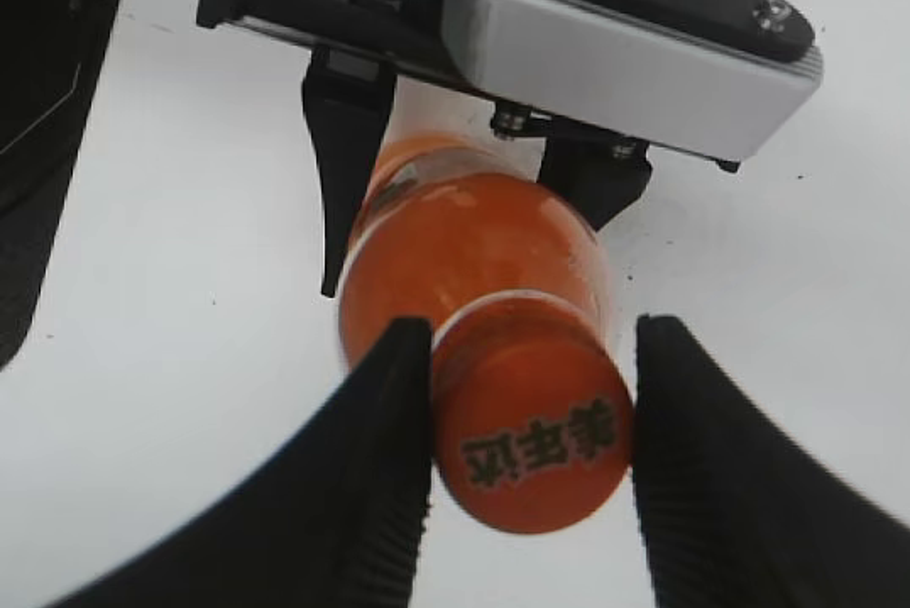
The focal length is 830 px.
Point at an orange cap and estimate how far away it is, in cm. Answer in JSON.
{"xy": [531, 402], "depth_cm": 11.6}
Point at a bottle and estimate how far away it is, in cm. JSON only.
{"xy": [467, 246], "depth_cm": 17.1}
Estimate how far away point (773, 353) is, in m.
0.409
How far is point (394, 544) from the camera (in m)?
0.090
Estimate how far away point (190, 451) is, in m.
0.341
